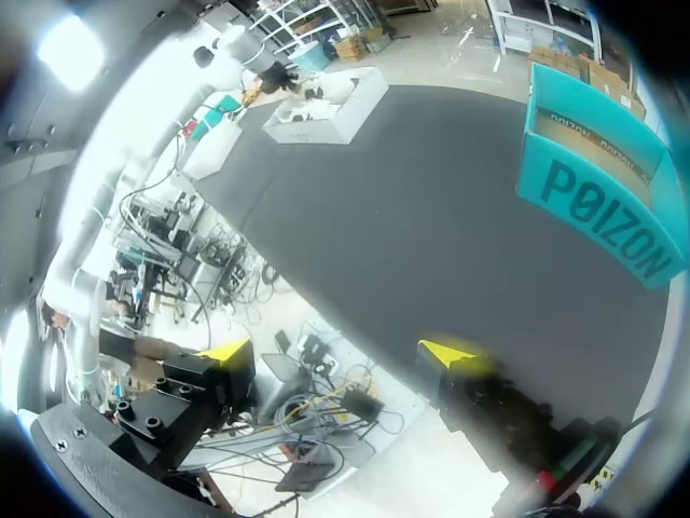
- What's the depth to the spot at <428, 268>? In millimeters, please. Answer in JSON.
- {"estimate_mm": 371}
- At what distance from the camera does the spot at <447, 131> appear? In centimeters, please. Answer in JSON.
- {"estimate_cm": 42.7}
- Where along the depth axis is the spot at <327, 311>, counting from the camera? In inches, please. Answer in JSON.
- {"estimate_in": 17.8}
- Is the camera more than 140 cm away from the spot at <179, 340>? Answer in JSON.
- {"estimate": true}
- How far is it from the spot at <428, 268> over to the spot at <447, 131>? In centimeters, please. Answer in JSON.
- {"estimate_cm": 34.0}
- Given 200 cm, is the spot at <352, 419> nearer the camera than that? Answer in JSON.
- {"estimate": true}
